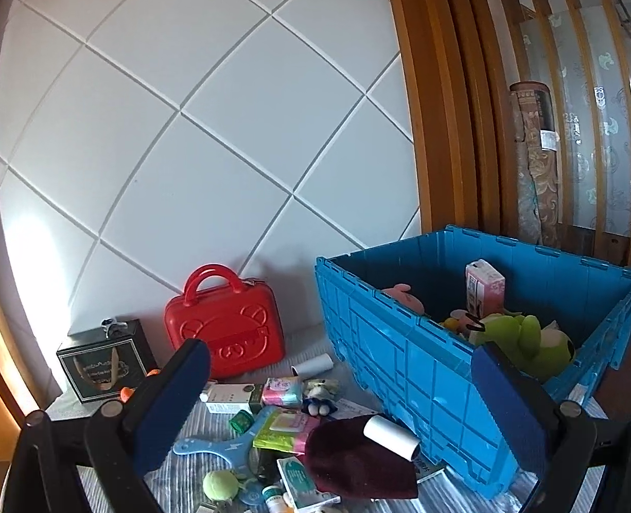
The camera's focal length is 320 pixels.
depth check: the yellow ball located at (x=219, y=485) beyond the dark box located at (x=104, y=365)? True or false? false
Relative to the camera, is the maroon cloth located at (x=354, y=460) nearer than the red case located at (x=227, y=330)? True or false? true
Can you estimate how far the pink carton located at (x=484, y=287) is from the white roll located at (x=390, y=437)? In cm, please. 33.9 centimeters
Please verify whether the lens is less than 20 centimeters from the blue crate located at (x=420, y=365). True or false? false
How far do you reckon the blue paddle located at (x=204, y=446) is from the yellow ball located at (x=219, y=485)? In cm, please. 15.6 centimeters
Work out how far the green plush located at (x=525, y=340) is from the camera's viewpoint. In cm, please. 42.3 centimeters
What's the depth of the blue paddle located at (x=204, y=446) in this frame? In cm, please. 57.1 centimeters
